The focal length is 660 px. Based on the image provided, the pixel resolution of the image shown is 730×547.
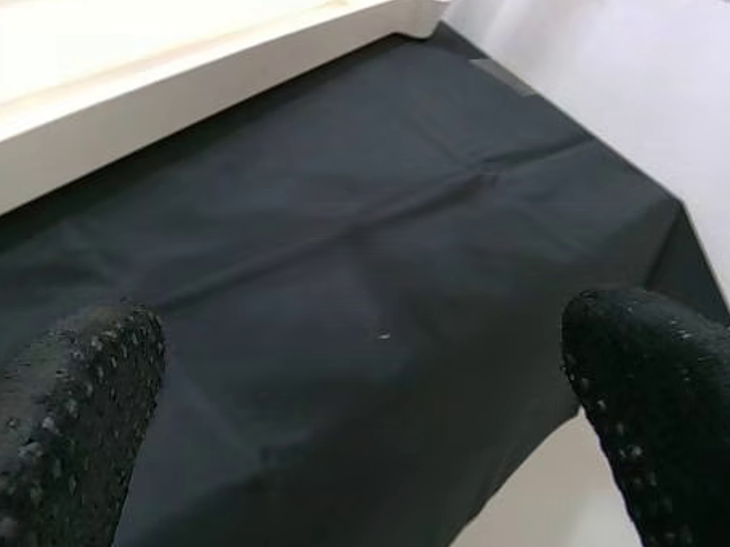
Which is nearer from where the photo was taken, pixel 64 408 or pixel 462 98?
pixel 64 408

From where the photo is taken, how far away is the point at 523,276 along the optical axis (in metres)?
0.377

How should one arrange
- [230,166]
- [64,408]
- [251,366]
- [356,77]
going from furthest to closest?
[356,77] > [230,166] > [251,366] > [64,408]

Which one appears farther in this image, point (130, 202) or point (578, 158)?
point (578, 158)

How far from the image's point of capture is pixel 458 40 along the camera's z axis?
0.542m

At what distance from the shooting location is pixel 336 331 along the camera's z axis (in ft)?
0.992

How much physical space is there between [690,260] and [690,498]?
1.533 feet

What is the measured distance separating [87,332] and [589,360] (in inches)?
2.73

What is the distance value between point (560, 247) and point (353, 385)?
0.598ft

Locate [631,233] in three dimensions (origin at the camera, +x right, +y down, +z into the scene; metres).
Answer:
(0.179, -0.027, 0.450)

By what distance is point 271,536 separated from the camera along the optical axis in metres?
0.250

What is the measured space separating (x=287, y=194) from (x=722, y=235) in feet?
1.084

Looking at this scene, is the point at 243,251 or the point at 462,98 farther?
the point at 462,98

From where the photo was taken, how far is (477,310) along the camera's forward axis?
34.6cm

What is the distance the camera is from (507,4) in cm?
53.1

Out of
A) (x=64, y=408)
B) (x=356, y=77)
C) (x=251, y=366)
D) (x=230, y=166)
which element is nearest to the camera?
(x=64, y=408)

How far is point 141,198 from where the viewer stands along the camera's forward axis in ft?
1.021

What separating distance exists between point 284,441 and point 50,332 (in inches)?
7.55

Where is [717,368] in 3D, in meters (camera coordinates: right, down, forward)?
(0.039, 0.011, 0.075)

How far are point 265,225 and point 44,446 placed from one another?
271mm

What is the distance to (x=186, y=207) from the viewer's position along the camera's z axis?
31.7 centimetres

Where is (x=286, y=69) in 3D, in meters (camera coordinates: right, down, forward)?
(-0.049, -0.126, 0.398)

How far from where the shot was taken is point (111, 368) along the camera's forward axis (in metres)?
0.078
